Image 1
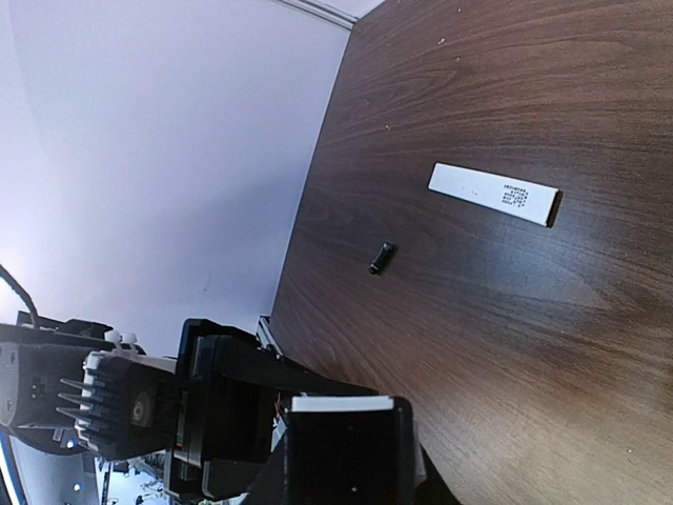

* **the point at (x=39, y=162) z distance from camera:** 53.4 cm
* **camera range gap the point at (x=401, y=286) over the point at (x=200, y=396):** 22.1 cm
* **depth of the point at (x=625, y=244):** 17.3 cm
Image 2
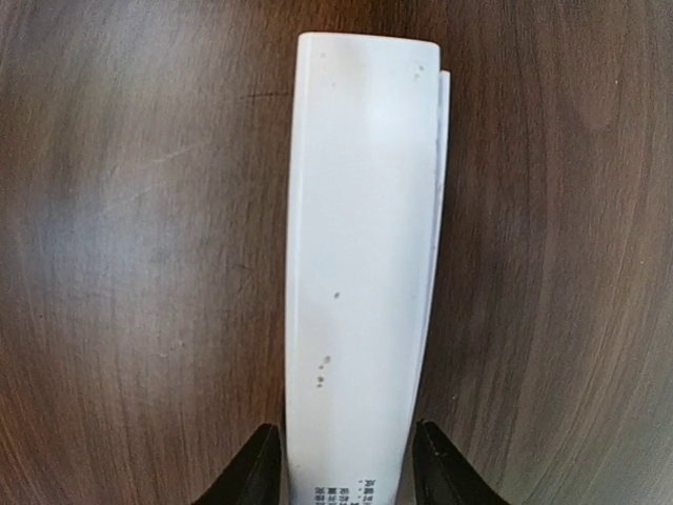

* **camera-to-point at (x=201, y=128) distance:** 8.6 cm
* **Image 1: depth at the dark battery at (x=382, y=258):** 40.9 cm
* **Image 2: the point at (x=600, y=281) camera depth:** 10.6 cm
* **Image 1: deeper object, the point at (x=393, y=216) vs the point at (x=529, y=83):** the point at (x=393, y=216)
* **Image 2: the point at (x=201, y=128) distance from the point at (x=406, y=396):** 8.3 cm
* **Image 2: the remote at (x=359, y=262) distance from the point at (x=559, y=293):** 8.0 cm
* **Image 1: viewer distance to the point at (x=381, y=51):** 53.7 cm
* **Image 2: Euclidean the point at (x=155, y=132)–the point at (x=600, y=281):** 15.3 cm
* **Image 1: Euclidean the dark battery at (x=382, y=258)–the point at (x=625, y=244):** 26.9 cm
